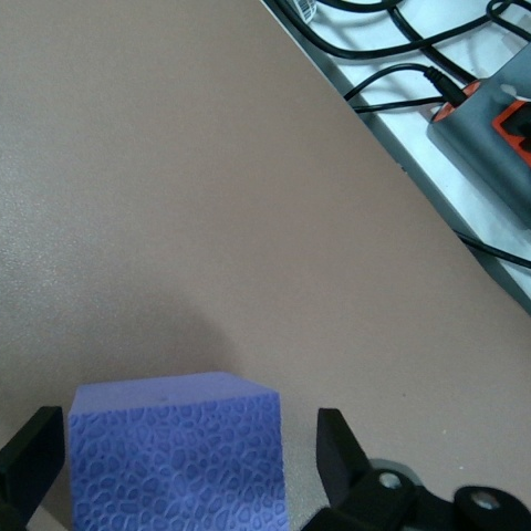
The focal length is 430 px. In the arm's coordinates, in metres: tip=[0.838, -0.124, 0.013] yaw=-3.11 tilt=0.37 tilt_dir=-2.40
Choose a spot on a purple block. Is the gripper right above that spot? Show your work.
Purple block: pixel (175, 453)
Going straight down, the gripper lands at: (190, 432)
Offset right in the image ~ -0.014 m
Offset up in the image ~ 0.004 m
Image right, in the arm's axes = (cos(yaw), sin(yaw)) = (cos(-3.11), sin(-3.11)) = (-1.000, -0.032)
Image up, in the arm's axes = (-sin(yaw), cos(yaw)) = (0.032, -1.000)
Move = offset right * image right + offset up * image up = -0.014 * (-1.000, -0.032) + 0.004 * (0.032, -1.000) = (0.014, -0.004) m
Goal = tip + move = (0.838, -0.124) + (0.014, -0.004) = (0.852, -0.128) m
Distance to move = sqrt(0.014**2 + (-0.004)**2) = 0.015 m
Lined up (within 0.02 m)? 0.015 < 0.02, so yes
